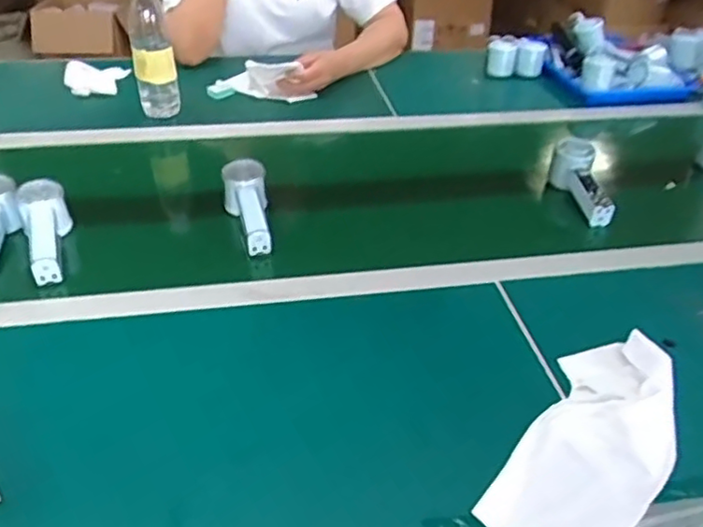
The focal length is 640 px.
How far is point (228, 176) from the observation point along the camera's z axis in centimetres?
84.9

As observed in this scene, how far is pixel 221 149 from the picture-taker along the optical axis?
5.039 feet

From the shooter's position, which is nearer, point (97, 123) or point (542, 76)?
point (97, 123)

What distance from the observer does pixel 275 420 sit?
73.3 centimetres

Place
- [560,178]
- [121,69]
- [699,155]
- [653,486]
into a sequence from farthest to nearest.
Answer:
1. [121,69]
2. [699,155]
3. [560,178]
4. [653,486]

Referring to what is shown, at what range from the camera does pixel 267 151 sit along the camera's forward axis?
1.703m

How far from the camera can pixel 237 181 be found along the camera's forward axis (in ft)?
2.754

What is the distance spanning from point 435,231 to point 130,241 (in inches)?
26.00

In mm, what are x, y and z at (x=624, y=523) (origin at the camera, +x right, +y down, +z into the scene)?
(228, 217, 531)

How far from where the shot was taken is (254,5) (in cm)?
141.8

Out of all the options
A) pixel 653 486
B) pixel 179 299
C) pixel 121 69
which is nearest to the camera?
pixel 653 486

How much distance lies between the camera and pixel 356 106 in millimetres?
1259

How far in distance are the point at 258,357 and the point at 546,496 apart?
341 millimetres

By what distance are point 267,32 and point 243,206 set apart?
77.8cm

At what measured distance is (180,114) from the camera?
1.205 meters

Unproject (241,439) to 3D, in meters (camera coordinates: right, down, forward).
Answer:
(-0.125, 0.201, 0.725)

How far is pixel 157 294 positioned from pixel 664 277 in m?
0.615

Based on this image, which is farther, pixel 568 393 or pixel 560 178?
pixel 560 178

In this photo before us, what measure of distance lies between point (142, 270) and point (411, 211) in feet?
2.025

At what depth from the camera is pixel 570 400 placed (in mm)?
601

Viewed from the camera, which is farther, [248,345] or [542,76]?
[542,76]

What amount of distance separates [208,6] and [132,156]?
0.371 metres

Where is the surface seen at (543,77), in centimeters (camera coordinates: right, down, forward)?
(41.9, -40.7, 139.0)
